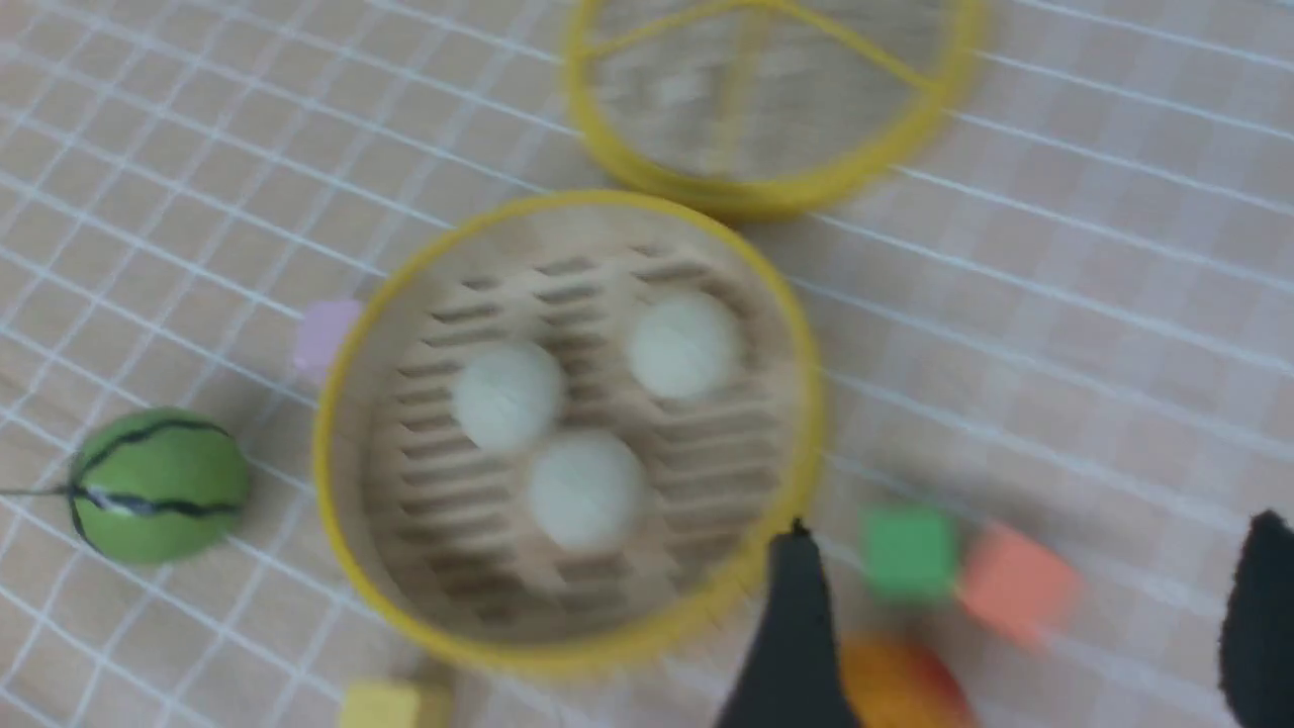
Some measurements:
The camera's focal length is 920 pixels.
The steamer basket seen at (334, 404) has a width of 22.2 centimetres.
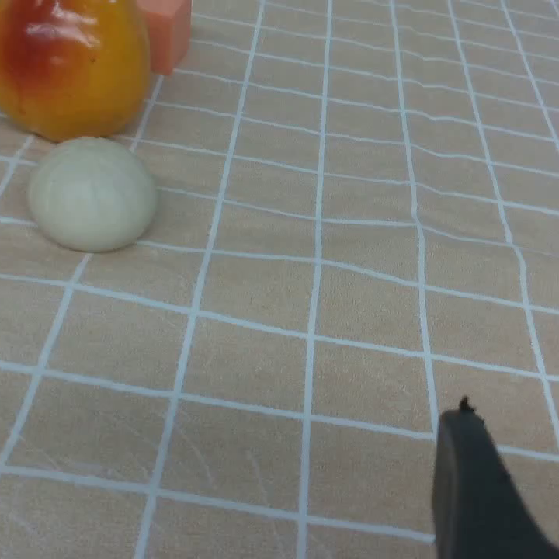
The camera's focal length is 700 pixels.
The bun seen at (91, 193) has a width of 5.3 centimetres.
